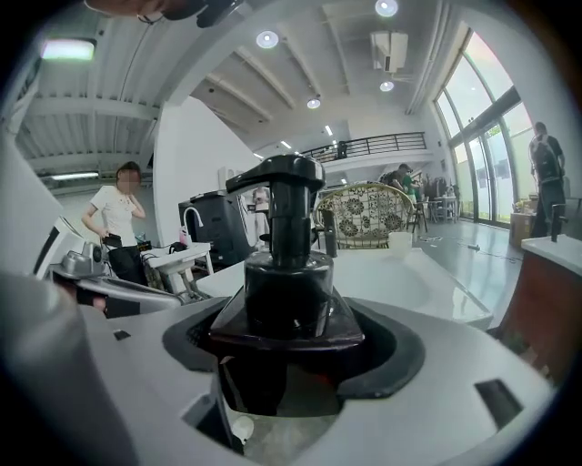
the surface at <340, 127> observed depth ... 4.8m
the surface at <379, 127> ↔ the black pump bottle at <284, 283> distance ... 6.9m
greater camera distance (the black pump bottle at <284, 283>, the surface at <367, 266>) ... The surface at <367, 266>
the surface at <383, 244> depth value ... 0.6m
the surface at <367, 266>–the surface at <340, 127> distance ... 6.5m
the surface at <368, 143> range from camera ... 4.6m
